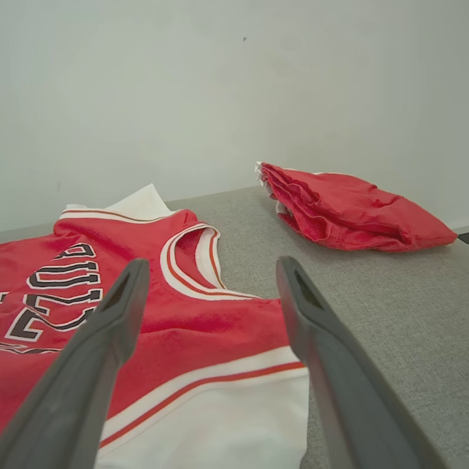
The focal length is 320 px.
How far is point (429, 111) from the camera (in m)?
0.647
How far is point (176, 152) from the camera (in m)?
0.602
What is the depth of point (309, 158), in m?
0.653
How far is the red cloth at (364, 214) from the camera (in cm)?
31.1
